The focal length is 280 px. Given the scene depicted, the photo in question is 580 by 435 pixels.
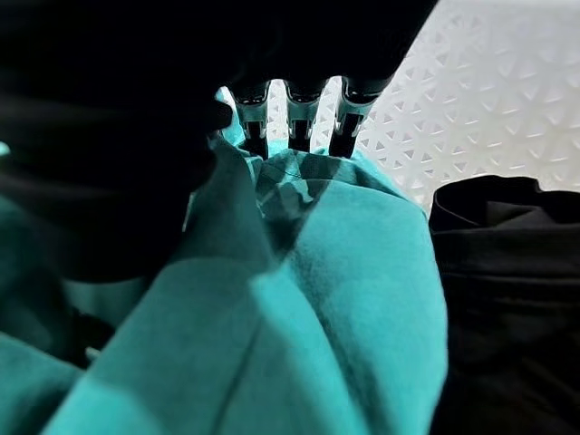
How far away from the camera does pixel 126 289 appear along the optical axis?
0.082 metres

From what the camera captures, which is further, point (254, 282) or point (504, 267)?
point (504, 267)

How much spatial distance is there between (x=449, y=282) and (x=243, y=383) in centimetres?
11.2

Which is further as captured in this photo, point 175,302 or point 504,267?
point 504,267

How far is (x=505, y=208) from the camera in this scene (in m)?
0.141

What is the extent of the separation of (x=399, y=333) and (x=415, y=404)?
0.019 meters

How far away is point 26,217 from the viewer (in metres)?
0.064

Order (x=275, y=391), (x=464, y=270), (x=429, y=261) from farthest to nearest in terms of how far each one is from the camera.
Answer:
(x=464, y=270)
(x=429, y=261)
(x=275, y=391)

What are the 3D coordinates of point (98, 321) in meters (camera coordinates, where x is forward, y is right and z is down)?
(0.090, -0.056, 0.029)

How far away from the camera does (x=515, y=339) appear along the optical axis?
113 millimetres

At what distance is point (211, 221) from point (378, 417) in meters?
0.070

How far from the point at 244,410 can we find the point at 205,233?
1.72 inches

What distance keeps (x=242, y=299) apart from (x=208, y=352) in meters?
0.014

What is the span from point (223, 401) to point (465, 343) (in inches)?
4.17

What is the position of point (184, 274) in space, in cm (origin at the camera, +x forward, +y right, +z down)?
(7.3, -2.3, 1.1)

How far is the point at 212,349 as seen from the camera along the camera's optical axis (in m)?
0.065

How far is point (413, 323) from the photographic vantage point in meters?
0.078

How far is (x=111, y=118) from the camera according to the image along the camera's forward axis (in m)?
0.053

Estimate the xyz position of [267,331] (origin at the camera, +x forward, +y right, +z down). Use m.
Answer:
(0.069, -0.002, 0.024)

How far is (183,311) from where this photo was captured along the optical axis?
0.221 ft

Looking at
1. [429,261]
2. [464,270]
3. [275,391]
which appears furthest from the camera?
[464,270]

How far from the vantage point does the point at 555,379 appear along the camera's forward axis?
108 millimetres
